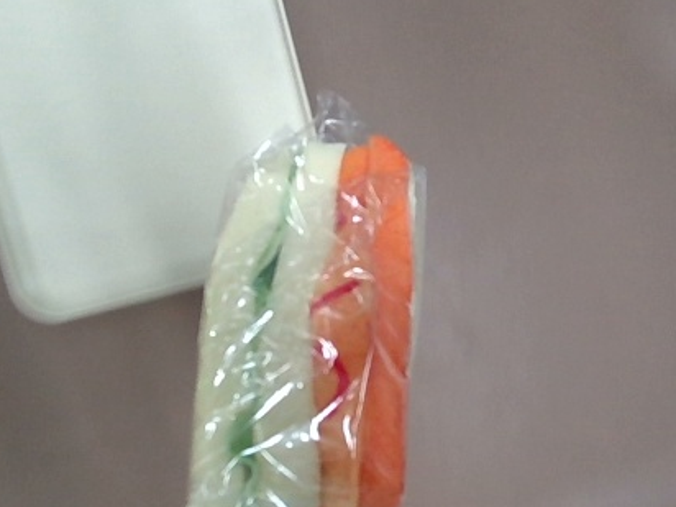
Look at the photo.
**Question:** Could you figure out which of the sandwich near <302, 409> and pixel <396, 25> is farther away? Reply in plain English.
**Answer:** Between pixel <396, 25> and the sandwich near <302, 409>, the one that lies farther from the camera is pixel <396, 25>.

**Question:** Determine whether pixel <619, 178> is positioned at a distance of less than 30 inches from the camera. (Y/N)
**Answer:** Y

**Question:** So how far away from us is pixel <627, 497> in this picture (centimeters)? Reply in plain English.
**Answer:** The camera is separated from pixel <627, 497> by 52.8 centimeters.

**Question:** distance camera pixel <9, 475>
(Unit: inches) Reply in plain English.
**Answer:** The estimated depth of pixel <9, 475> from the camera is 20.3 inches.

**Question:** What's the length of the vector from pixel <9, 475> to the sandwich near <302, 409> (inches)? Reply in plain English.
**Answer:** As the crow flies, pixel <9, 475> to the sandwich near <302, 409> is 19.1 inches.

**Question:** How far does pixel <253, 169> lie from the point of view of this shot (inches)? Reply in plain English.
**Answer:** From the viewpoint of this photo, pixel <253, 169> is 7.6 inches away.

